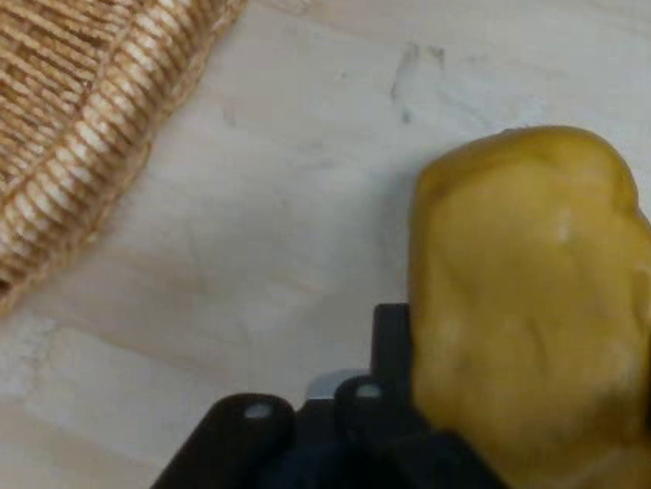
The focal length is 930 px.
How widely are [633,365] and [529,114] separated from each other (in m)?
0.09

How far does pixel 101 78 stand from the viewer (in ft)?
0.56

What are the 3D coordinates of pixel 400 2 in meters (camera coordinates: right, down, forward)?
(0.020, -0.064, 0.245)

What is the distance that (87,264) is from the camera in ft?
0.81

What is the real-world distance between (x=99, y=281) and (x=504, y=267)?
117mm

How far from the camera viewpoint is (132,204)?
24.7 cm

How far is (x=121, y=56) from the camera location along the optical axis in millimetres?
169

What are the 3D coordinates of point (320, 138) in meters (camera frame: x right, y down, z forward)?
(-0.001, -0.027, 0.243)

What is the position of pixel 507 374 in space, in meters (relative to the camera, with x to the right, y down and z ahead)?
(0.033, 0.024, 0.168)

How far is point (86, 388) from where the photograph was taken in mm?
240

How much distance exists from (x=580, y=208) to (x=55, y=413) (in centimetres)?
14.2

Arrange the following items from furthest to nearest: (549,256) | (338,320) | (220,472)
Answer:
(338,320), (549,256), (220,472)

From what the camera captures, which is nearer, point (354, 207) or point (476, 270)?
point (476, 270)

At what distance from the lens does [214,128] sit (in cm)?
24.8

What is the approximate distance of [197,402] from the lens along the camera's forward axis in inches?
9.25

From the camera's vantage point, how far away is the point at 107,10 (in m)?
0.25

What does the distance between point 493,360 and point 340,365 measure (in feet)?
0.22

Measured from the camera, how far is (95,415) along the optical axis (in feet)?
0.78

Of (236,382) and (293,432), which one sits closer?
(293,432)

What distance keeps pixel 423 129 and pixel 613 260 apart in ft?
0.26

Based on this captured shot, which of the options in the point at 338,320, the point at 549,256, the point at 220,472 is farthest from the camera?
the point at 338,320

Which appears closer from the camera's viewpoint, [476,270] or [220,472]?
[220,472]
